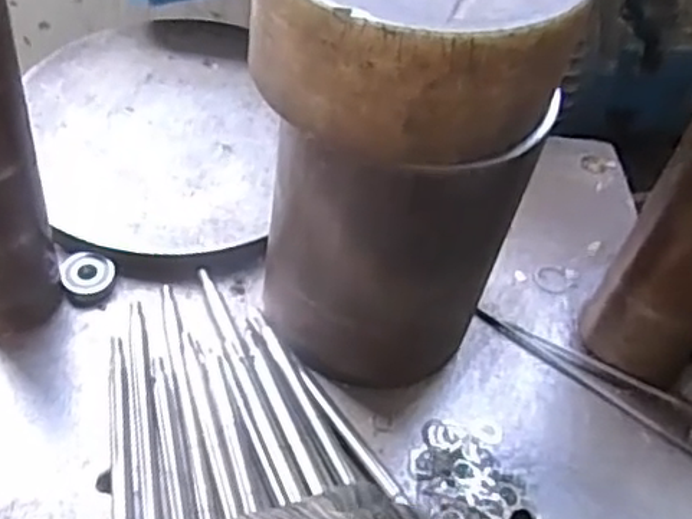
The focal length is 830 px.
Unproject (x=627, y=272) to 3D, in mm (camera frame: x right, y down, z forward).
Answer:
(155, 6, 514)

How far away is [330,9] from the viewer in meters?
0.329

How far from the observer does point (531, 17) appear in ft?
1.105

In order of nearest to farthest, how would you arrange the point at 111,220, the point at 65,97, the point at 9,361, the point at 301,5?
the point at 301,5 < the point at 9,361 < the point at 111,220 < the point at 65,97

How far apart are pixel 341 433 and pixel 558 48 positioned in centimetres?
24.0

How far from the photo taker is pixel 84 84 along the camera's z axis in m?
0.632

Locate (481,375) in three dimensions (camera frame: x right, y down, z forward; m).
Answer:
(0.077, 0.070, 0.534)

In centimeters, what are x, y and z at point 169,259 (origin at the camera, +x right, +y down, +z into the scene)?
(-12.0, 0.0, 54.0)

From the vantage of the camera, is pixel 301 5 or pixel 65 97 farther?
pixel 65 97

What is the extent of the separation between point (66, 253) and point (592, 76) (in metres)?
0.522

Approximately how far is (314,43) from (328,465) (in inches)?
9.17

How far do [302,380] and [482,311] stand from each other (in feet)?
0.445

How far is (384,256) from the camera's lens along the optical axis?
1.386 feet

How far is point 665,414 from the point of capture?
53.9 centimetres

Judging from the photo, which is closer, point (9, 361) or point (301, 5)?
point (301, 5)

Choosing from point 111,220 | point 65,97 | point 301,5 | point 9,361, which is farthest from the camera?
point 65,97

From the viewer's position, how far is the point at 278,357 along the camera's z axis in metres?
0.498

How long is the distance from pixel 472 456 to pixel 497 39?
0.256 meters

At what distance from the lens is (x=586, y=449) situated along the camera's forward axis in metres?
0.513

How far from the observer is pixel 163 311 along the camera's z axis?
0.520 metres

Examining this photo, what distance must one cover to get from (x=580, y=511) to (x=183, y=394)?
0.226 m

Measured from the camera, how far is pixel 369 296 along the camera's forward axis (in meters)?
0.452
